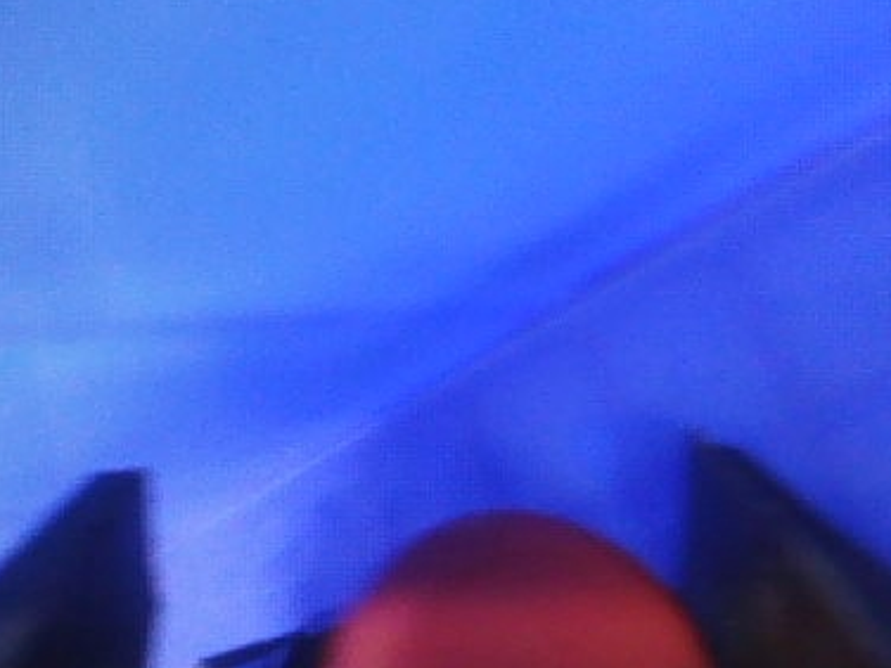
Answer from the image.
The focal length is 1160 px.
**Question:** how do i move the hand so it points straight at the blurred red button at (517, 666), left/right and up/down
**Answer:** Right 0.008m, then down 0.001m.

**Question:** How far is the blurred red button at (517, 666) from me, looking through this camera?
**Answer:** 0.102m.

